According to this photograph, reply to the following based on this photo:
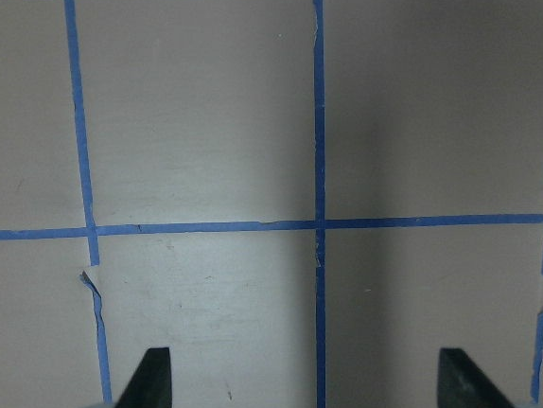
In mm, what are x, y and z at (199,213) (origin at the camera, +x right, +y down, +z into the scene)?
(-76, 10, 461)

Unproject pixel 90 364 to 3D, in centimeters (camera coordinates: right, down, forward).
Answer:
(-20.4, 18.1, 49.2)

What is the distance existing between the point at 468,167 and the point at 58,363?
496mm

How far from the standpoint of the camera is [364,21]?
428 mm

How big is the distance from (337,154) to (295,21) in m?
0.137

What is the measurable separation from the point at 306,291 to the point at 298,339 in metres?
0.057

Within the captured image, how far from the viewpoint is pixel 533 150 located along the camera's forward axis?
0.452 m

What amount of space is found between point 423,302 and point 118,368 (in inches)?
13.65

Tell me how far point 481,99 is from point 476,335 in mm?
255

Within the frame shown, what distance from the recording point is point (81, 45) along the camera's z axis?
431 mm

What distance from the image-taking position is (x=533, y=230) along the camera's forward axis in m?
0.467

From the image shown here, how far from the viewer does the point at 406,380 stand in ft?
1.632

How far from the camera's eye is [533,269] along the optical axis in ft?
1.559

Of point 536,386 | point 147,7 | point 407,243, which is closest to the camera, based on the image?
point 147,7

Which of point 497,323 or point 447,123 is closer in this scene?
point 447,123

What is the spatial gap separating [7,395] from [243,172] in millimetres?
374

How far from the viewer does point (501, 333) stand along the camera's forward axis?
1.602ft

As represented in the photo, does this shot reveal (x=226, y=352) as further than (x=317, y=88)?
Yes

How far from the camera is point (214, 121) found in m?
0.444

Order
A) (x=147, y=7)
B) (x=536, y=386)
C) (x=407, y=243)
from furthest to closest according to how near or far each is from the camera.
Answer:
1. (x=536, y=386)
2. (x=407, y=243)
3. (x=147, y=7)

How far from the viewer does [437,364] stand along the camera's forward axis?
494 millimetres

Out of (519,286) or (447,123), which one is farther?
(519,286)

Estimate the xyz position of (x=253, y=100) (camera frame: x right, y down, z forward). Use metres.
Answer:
(-0.019, -0.104, 0.441)
